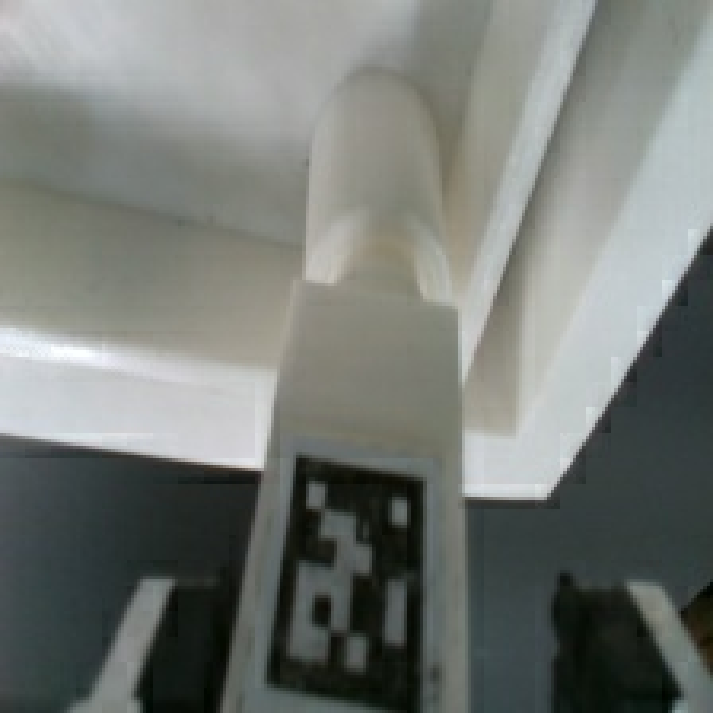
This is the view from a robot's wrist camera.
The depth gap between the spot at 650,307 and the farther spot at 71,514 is 3.7 in.
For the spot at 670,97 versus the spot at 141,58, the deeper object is the spot at 141,58.
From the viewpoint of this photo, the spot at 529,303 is 5.2 in away.
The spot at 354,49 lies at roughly 4.5 in from the camera.
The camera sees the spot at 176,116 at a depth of 4.7 in.
